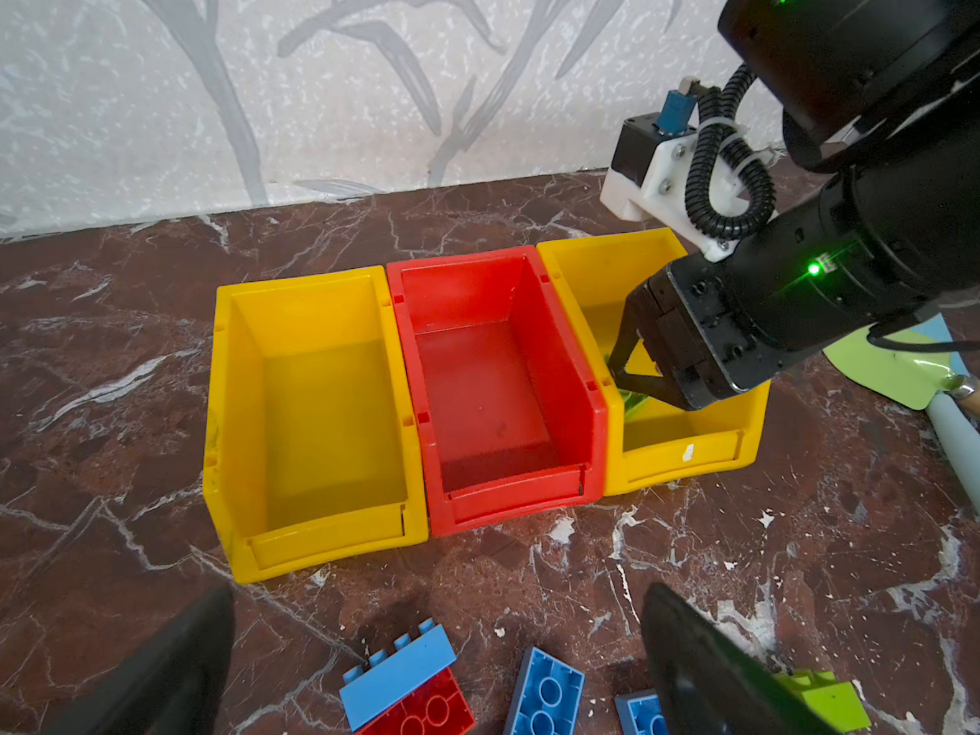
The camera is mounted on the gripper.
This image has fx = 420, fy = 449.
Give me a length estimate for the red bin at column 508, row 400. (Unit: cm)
18.1 centimeters
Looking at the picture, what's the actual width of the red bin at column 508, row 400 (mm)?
119 millimeters
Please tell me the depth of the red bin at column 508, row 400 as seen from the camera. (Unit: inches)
13.8 inches
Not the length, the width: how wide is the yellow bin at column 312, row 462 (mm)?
121 millimeters
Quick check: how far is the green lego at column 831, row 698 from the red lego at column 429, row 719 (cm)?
22.8 centimeters
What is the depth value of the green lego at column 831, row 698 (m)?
0.236 meters
